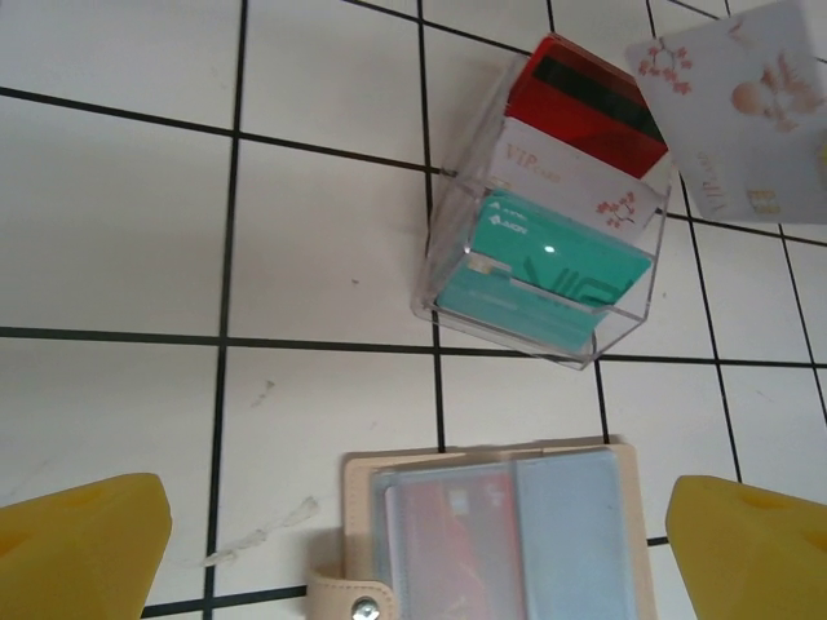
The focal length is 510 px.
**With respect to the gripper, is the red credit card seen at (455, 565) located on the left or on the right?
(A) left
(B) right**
B

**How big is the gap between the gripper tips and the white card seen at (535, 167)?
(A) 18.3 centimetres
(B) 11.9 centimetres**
A

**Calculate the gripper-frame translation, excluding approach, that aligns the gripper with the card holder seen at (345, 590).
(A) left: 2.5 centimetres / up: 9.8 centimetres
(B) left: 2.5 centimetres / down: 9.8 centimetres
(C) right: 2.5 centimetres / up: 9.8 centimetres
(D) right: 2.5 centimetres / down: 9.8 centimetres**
B

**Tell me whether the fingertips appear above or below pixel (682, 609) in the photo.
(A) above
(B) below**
A

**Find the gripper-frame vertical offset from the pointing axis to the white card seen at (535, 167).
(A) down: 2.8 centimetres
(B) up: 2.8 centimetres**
B

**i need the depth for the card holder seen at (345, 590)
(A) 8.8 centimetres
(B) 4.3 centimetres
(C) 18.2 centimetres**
C

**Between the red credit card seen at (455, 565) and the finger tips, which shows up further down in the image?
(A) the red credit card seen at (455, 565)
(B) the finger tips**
A

